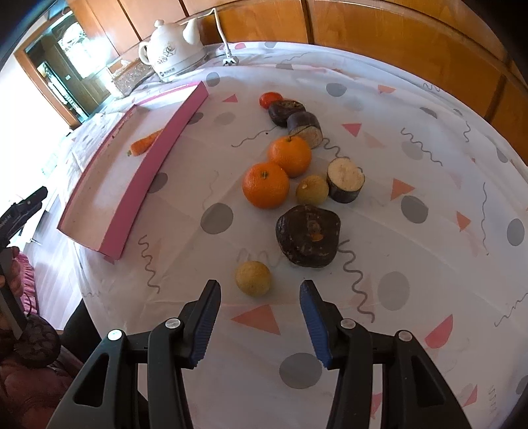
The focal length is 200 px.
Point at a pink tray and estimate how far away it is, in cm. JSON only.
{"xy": [107, 197], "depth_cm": 23.6}
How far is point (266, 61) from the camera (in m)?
0.310
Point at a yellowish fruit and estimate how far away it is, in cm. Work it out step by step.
Position in the image: (251, 276)
Edges: (235, 278), (271, 278)
Apparent size = 271 - 235 = 36 px
Actual size ≈ 2.6 cm
Depth = focal length * actual size / apparent size = 200 * 2.6 / 36 = 14.4 cm
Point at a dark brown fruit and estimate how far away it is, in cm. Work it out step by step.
Position in the image: (307, 231)
Edges: (275, 232), (338, 239)
Apparent size = sqrt((338 - 275)^2 + (239 - 232)^2) = 63 px
Actual size ≈ 4.6 cm
Depth = focal length * actual size / apparent size = 200 * 4.6 / 63 = 14.6 cm
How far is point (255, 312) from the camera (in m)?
0.143
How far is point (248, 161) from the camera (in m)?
0.207
